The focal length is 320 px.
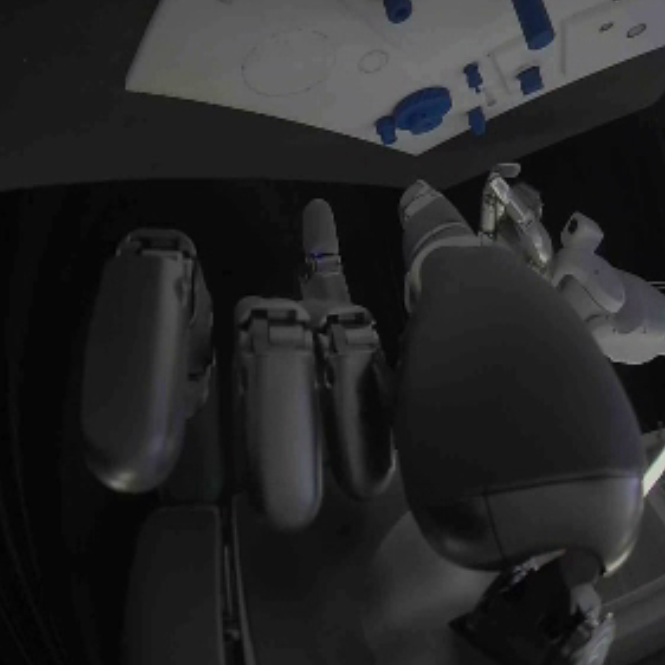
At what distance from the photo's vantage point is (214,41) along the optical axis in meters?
0.14

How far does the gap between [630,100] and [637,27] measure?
1.205 feet

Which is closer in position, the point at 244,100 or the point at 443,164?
the point at 244,100

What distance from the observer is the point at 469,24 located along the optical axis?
143mm

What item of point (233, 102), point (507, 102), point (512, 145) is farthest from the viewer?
point (512, 145)

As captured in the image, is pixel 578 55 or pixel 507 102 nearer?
pixel 578 55

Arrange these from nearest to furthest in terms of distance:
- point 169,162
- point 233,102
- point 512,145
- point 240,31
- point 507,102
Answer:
point 240,31 < point 233,102 < point 169,162 < point 507,102 < point 512,145

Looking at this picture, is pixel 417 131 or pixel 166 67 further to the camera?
pixel 417 131

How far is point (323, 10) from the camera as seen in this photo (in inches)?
5.32

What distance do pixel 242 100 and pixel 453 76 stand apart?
0.18 meters

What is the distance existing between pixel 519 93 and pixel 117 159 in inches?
15.66

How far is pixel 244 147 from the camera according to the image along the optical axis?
0.27m

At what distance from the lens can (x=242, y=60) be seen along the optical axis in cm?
15.7

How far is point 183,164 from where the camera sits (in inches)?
10.33

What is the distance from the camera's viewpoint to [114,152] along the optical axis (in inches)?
8.04

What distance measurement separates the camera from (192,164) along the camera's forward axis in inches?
10.59

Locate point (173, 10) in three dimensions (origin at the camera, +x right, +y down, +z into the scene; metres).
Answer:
(-0.082, -0.114, 0.109)

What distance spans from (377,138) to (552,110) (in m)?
0.31

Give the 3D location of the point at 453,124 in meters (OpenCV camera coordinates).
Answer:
(0.147, -0.208, 0.339)

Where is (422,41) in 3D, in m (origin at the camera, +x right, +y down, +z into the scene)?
(0.051, -0.143, 0.155)

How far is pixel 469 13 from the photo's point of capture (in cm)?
13.3

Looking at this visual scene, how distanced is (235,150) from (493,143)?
1.457 feet

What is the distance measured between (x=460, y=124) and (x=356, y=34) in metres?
0.25
